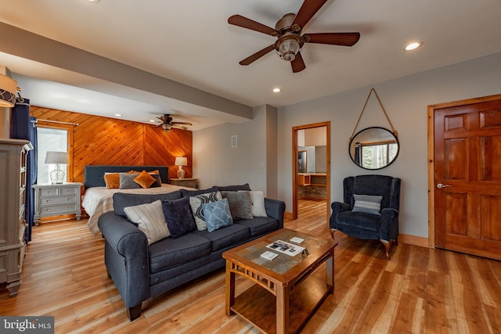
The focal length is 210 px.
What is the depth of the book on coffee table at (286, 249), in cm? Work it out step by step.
Opposite edges: (268, 244), (306, 255)
Real size ~ 34.8 cm
Size in the image = sqrt((306 - 268)**2 + (255 - 244)**2) = 40 px
Distance from the camera = focal length * real size / size in the image = 210 * 34.8 / 40 = 182.7 cm
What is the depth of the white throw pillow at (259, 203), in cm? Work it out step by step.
Opposite edges: (257, 190), (259, 217)
Real size ~ 39.2 cm
Size in the image = sqrt((259 - 257)**2 + (217 - 190)**2) = 27 px
Distance from the camera = focal length * real size / size in the image = 210 * 39.2 / 27 = 304.9 cm
